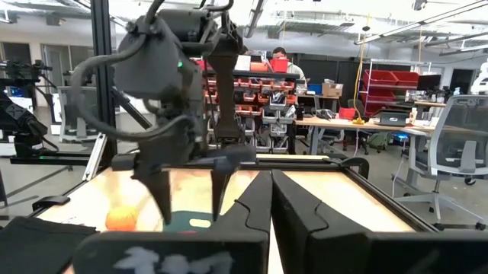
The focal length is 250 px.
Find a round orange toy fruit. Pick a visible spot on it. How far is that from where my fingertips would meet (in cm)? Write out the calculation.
Where the fingertips would meet: at (268, 179), depth ≈ 10.9 cm
Round orange toy fruit: at (120, 221), depth ≈ 41.6 cm
Forward = object depth − fingertip depth = 41.6 − 10.9 = 30.7 cm
Right of the fingertips ≈ -22.2 cm
Down from the fingertips ≈ 12.3 cm
Total distance = √(forward² + right² + down²) = √(30.7² + (-22.2)² + 12.3²) = 39.8 cm
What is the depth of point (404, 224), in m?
0.480
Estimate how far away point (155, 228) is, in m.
0.437
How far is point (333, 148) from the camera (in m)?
3.431
